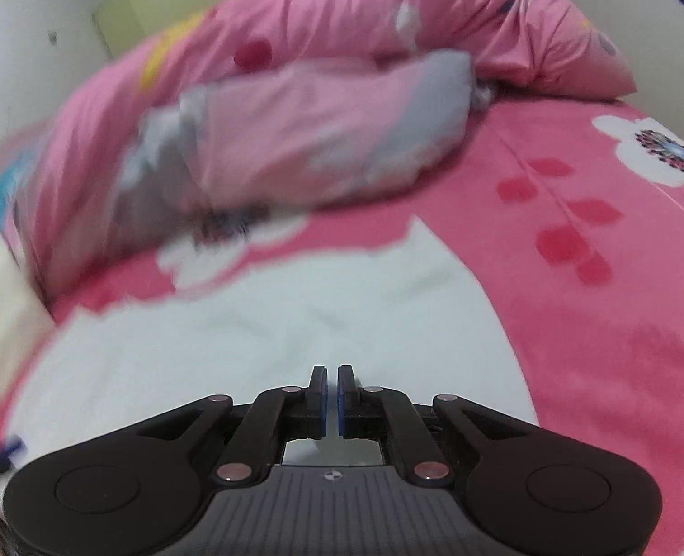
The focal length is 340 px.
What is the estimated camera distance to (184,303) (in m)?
0.28

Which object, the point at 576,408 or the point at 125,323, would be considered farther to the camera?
the point at 125,323

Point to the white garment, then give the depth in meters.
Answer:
(246, 345), 0.200 meters

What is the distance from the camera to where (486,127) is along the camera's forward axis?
38.9cm

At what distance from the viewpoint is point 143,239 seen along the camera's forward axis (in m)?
0.45

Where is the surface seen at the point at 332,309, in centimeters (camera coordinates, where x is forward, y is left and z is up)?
(20.3, 0.6, -1.9)

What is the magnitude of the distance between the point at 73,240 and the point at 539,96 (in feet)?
2.61

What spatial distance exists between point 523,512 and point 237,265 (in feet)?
1.03

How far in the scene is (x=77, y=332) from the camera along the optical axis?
31.4 cm

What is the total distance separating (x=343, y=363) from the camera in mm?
168

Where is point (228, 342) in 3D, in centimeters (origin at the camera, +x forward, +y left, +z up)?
(20.9, 7.5, -4.2)

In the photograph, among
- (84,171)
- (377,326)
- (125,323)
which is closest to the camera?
(377,326)

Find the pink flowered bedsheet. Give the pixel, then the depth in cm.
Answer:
(585, 255), 19.5 cm

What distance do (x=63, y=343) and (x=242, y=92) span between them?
1.196ft

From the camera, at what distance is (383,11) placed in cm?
33.4

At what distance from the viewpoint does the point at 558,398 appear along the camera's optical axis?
13.4 centimetres

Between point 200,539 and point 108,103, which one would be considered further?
point 108,103

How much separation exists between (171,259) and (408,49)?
42.0 cm

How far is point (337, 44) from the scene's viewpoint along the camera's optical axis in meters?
0.35
